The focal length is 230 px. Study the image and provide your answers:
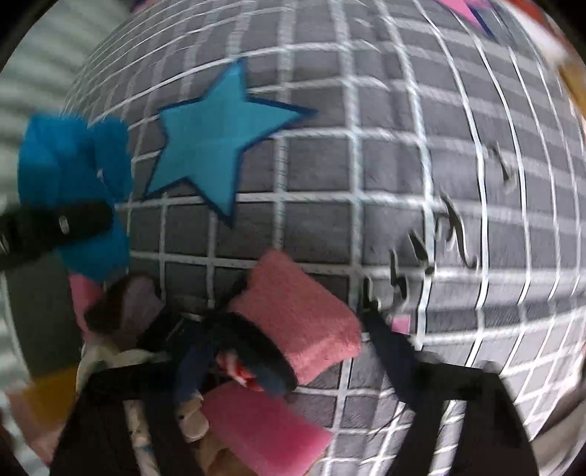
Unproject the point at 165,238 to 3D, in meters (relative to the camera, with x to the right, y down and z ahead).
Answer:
(-0.086, -0.001, 0.139)

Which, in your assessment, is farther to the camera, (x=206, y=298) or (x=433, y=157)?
(x=206, y=298)

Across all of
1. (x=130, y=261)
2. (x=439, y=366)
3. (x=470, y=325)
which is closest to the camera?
(x=439, y=366)

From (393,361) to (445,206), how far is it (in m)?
0.083

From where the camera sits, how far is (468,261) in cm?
9.9

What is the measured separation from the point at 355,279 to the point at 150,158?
6.59 inches

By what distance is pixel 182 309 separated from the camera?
13.8cm

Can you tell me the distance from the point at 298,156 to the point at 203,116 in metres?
0.078

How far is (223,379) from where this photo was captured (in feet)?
0.420

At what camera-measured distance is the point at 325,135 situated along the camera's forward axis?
0.118m

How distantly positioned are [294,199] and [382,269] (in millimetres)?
59

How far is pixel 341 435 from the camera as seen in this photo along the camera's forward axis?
0.368 ft

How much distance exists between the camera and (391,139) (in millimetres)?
110

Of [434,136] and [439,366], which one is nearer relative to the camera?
[439,366]

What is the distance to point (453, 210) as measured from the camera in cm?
10.2

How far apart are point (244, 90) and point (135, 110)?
4.64 inches

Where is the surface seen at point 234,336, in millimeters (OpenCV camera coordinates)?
(-25, 42, 90)

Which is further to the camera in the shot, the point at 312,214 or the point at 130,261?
the point at 130,261

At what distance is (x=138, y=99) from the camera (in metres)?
0.153

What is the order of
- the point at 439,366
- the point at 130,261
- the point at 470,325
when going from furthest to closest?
the point at 130,261 → the point at 470,325 → the point at 439,366

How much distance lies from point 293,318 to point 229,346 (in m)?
0.031

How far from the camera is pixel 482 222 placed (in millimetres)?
98

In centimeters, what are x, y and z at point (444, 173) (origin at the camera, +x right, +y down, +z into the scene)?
(8.3, -3.7, 10.3)
